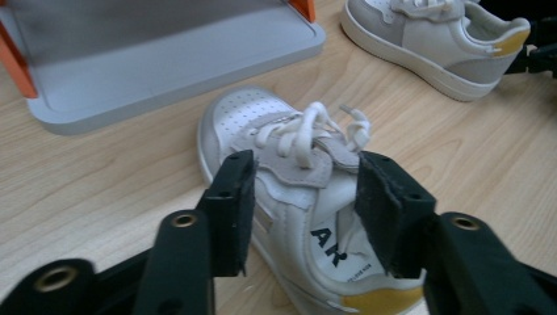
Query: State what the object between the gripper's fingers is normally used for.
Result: Wearing on a foot
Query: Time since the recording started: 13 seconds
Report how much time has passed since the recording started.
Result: 13 seconds have passed since the recording started.
Query: Tell me if the shoe at (289, 197) is beyond 20 centimetres from the camera. Reply YES or NO.
Result: NO
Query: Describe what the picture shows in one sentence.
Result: Black gripper fingers are on either side of a white lace-up sneaker with a yellow heel patch, with a similar shoe and a grey rack-like object with orange supports nearby on a wood-grain surface.
Query: Tell me the distance from the viewpoint to the spot at pixel (112, 58).
Result: roughly 21.9 centimetres
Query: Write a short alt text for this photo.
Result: A black gripper is positioned around a white sneaker on a light wooden surface.
